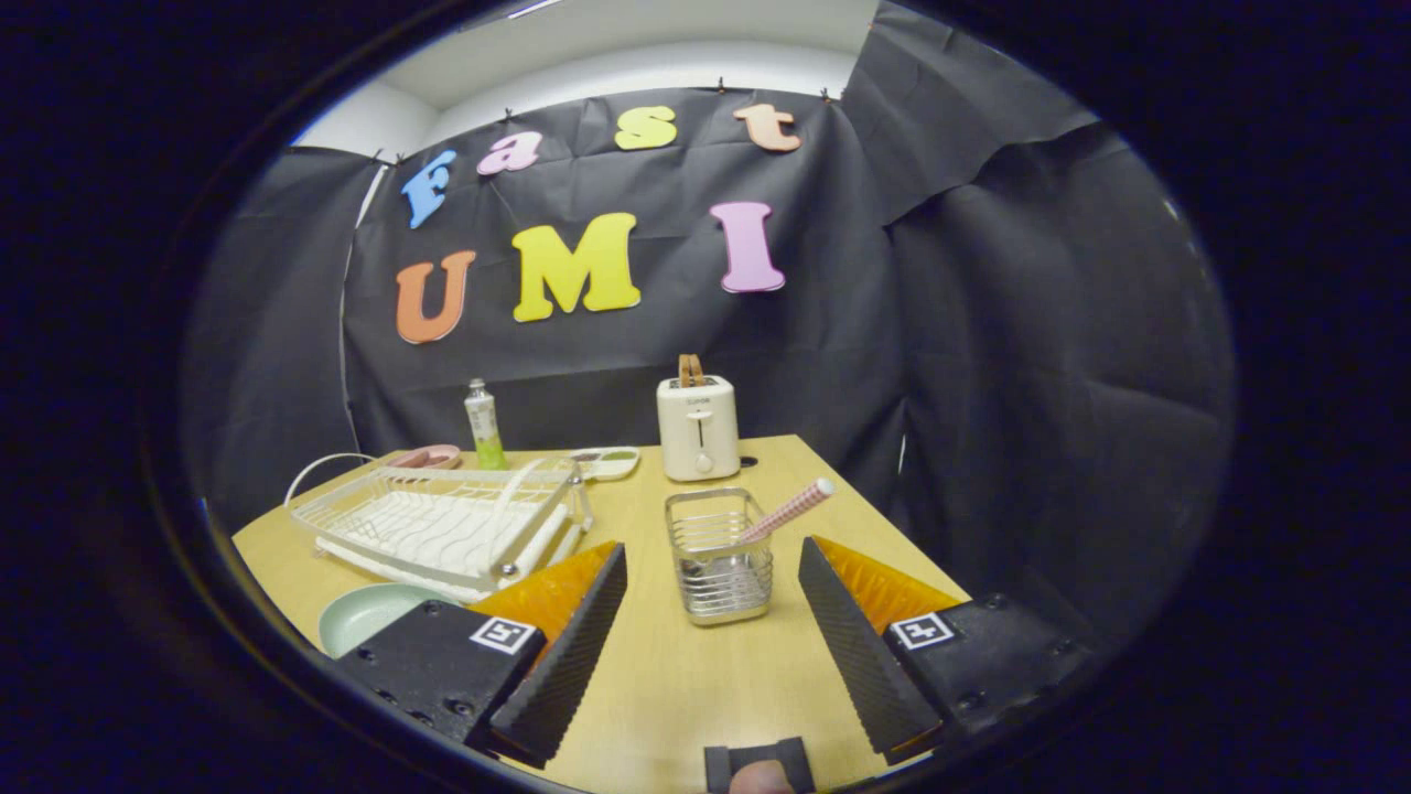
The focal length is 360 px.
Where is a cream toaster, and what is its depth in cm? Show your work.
Pixel: (698, 428)
Edge pixels: (660, 431), (737, 424)
Span in pixels = sqrt((737 - 660)^2 + (431 - 424)^2) = 77 px
Physical span: about 11.3 cm
Distance = focal length * physical span / span in pixels = 360 * 11.3 / 77 = 52.8 cm
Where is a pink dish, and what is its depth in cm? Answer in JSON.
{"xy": [428, 455], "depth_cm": 64.6}
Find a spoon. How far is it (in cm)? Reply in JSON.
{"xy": [787, 512], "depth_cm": 20.1}
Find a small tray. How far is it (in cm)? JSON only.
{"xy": [605, 459], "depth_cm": 63.6}
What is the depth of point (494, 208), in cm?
68.2
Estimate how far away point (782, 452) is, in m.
0.641
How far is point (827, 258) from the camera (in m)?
0.774
